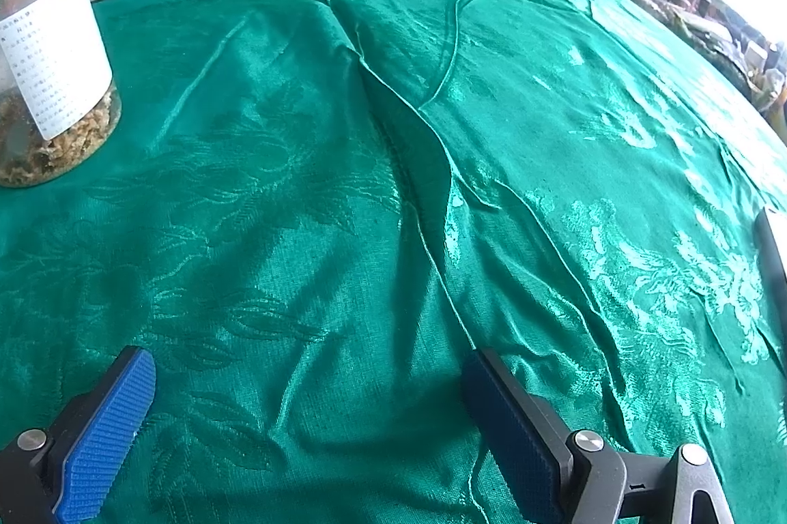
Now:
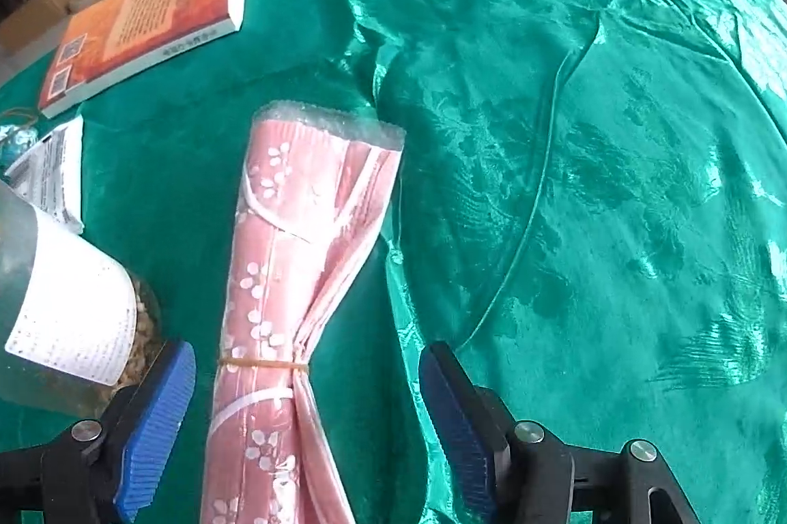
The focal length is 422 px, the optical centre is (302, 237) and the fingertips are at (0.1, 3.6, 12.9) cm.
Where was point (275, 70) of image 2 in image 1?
out of view
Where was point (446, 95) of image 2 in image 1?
[380, 4]
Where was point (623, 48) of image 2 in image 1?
[501, 0]
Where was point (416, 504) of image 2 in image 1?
[440, 184]
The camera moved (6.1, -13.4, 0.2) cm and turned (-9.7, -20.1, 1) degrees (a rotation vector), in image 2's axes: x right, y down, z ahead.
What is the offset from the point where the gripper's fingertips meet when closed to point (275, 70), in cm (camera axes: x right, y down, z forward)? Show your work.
Match in image 1: out of view, so can't triangulate
Depth ≈ 24.6 cm
Right of the camera ≈ -1.7 cm
Down from the camera ≈ -10.3 cm
Offset = (right, down, depth) - fingertips = (-1.7, -10.3, 24.6) - (0.1, 3.6, 12.9) = (-1.8, -13.9, 11.7) cm
Between the fingers? no
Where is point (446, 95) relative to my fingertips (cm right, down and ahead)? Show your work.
Match in image 1: (380, 4)
Lens distortion: too large to triangulate
Depth ≈ 19.5 cm
Right of the camera ≈ 7.2 cm
Down from the camera ≈ -7.1 cm
Offset = (right, down, depth) - fingertips = (7.2, -7.1, 19.5) - (0.1, 3.6, 12.9) = (7.1, -10.7, 6.6) cm
Between the fingers? no
